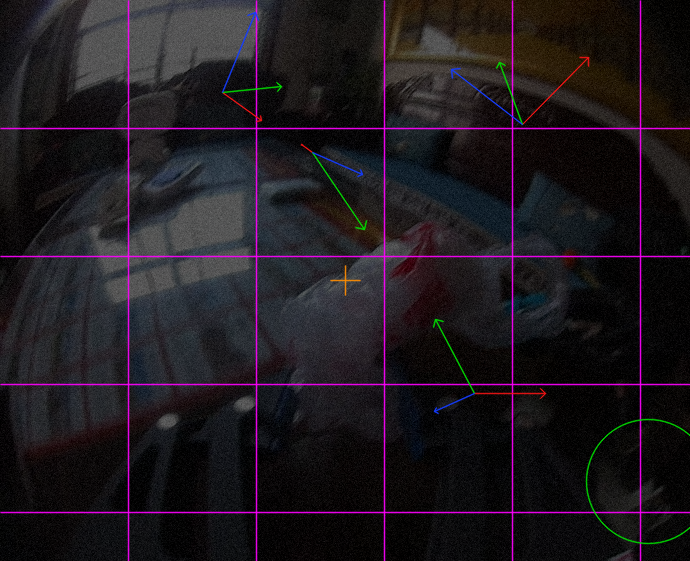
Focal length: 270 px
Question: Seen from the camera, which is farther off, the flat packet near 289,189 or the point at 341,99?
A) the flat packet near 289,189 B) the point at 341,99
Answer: B)

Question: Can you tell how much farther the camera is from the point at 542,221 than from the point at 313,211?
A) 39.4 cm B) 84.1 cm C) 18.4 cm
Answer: A)

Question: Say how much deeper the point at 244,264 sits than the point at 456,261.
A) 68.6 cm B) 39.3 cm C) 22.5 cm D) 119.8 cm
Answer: C)

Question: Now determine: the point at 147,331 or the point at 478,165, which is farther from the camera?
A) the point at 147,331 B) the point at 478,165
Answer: B)

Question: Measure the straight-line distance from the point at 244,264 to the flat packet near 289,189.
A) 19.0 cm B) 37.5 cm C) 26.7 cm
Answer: C)

